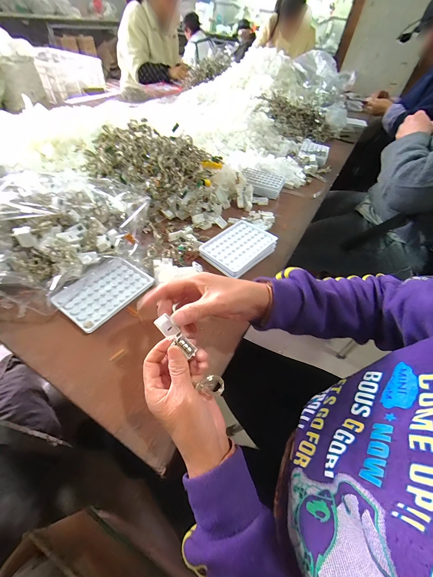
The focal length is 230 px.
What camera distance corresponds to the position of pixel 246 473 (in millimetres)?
237

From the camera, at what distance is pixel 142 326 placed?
1.127 feet

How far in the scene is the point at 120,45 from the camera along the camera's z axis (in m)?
1.62

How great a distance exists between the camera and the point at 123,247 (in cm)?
43.6

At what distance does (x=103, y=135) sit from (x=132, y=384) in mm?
579

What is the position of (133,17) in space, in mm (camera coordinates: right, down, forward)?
(-535, -1747, 1499)

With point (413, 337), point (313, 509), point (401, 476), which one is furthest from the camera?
point (413, 337)

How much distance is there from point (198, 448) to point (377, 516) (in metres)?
0.14

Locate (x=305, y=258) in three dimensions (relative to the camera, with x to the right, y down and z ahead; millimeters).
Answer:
(315, -106, 821)

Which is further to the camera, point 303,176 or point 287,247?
point 303,176

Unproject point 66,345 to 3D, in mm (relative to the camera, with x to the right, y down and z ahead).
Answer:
(-207, 79, 323)

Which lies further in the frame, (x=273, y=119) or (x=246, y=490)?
(x=273, y=119)

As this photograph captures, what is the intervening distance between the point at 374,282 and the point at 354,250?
486 mm

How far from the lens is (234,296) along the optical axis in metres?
0.26

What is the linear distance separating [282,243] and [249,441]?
16.36 inches

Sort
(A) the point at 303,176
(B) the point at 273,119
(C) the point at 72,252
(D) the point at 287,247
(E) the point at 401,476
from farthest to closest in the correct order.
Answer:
(B) the point at 273,119 → (A) the point at 303,176 → (D) the point at 287,247 → (C) the point at 72,252 → (E) the point at 401,476

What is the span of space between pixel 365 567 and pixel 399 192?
688 mm

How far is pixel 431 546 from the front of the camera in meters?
0.14

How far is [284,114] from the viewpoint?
978 mm

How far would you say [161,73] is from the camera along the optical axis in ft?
5.29

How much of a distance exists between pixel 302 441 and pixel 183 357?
0.582 ft

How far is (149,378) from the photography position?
0.25m

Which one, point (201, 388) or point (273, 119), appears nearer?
point (201, 388)
